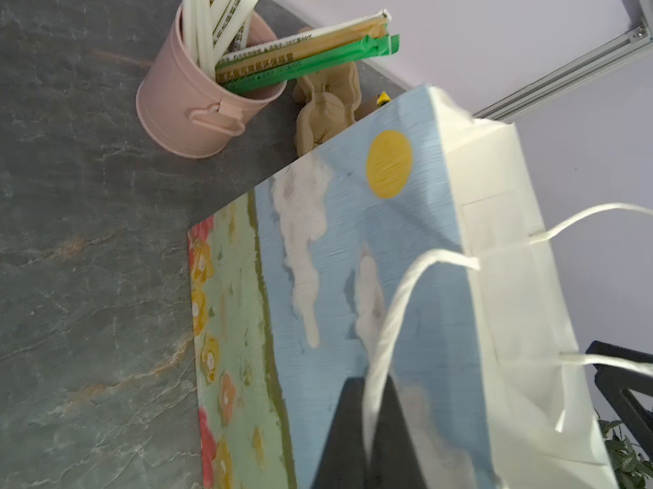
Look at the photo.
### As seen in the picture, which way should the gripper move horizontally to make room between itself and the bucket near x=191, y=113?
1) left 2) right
2

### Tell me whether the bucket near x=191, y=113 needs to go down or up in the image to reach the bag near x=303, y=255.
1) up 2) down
2

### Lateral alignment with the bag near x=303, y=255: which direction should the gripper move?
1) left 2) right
1

